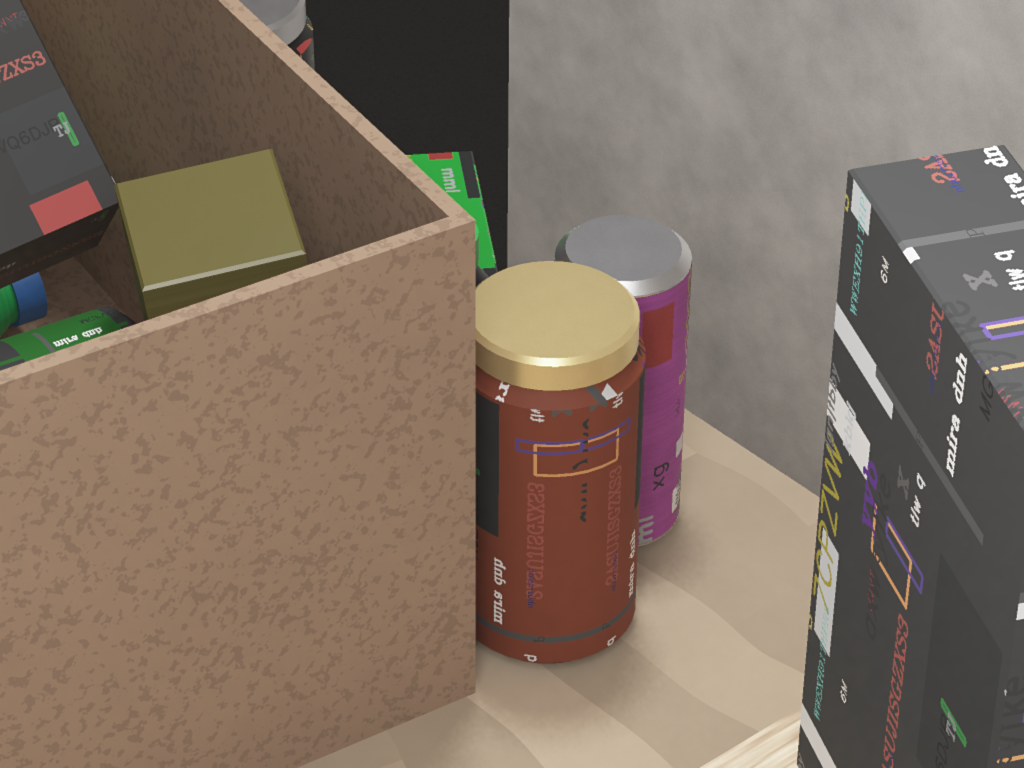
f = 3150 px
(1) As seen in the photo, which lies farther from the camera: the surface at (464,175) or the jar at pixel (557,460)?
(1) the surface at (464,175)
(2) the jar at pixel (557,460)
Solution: 1
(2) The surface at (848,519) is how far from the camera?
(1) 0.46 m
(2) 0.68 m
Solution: 2
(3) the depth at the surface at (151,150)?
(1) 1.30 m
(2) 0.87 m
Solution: 1
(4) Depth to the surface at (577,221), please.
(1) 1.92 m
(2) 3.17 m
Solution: 1
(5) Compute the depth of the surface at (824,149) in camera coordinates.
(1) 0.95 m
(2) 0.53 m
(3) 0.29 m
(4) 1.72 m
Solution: 4
